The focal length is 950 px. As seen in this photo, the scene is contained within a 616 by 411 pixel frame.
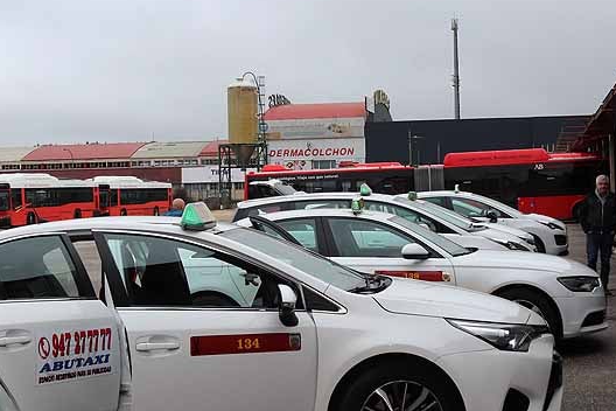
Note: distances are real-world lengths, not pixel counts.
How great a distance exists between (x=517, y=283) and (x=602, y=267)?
14.8 ft

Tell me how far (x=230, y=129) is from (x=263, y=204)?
183ft

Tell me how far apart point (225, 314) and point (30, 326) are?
1.13 meters

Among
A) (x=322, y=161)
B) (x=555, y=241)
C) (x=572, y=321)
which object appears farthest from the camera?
(x=322, y=161)

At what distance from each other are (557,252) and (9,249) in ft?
46.6

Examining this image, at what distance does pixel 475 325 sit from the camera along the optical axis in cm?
558

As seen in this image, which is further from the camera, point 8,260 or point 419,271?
point 419,271

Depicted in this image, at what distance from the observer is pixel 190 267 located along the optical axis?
5.74 m

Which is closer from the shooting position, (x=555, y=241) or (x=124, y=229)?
(x=124, y=229)

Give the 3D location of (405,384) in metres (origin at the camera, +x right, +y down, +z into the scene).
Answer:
(0.55, 1.01, 5.42)

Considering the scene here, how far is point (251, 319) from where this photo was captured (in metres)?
5.48

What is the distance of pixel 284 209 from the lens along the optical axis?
35.6ft

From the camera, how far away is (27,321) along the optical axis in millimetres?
5574

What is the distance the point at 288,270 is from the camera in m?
5.71

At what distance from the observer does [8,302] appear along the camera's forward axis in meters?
5.71

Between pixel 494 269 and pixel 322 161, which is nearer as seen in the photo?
pixel 494 269

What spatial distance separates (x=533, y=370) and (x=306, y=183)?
3605 cm

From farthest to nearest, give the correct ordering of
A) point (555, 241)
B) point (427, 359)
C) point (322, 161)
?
point (322, 161), point (555, 241), point (427, 359)

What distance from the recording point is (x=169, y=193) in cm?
5749

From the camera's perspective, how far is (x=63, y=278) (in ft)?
18.9

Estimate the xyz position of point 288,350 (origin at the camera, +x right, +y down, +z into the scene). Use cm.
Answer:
(-11, 82, 543)

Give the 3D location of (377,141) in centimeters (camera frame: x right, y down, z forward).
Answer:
(530, -486, 7231)

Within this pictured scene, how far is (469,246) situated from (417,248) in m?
2.67
